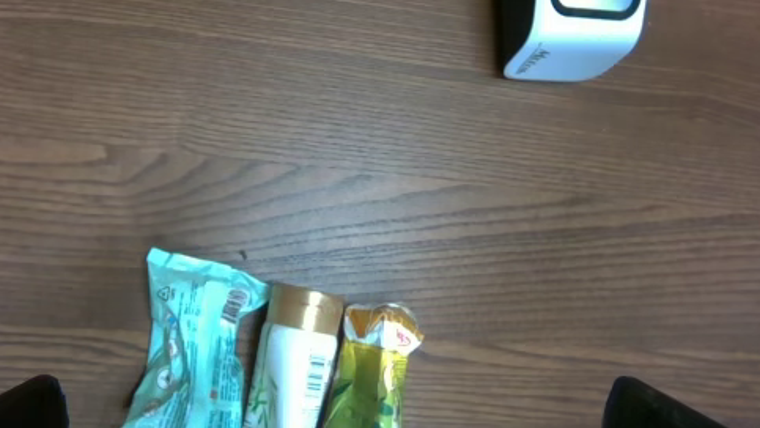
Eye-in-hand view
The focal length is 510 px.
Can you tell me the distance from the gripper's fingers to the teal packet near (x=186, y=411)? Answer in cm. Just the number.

23.9

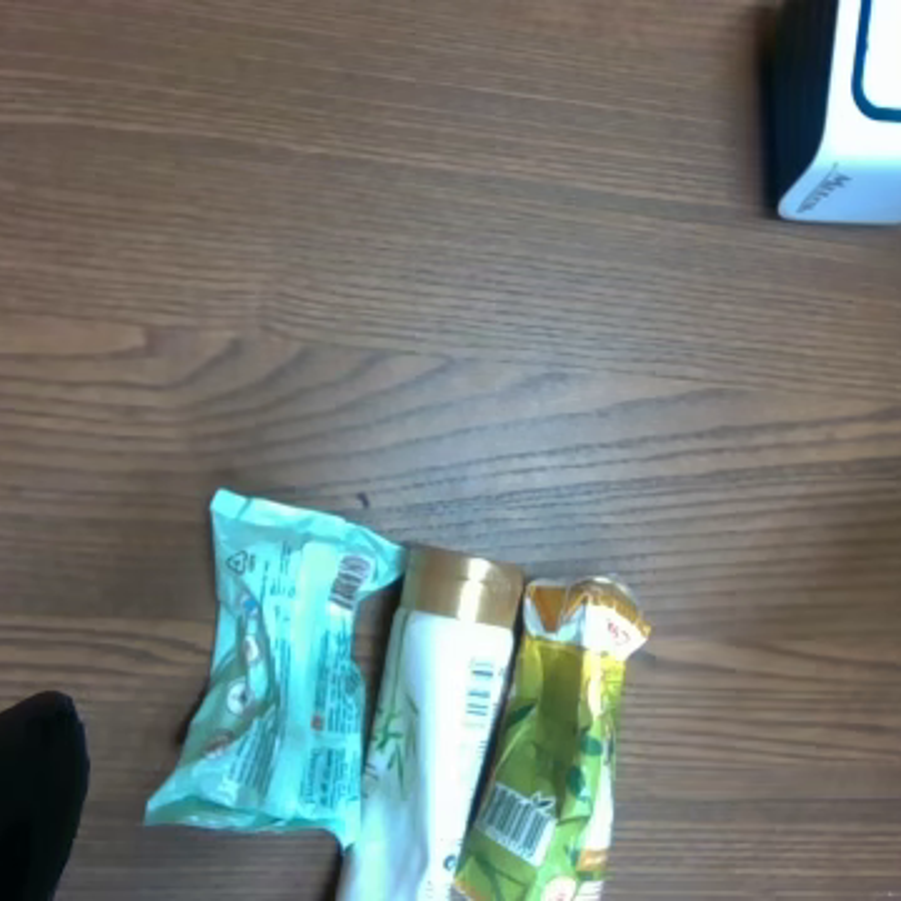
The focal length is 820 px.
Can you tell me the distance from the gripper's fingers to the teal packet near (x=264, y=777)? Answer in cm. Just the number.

2.7

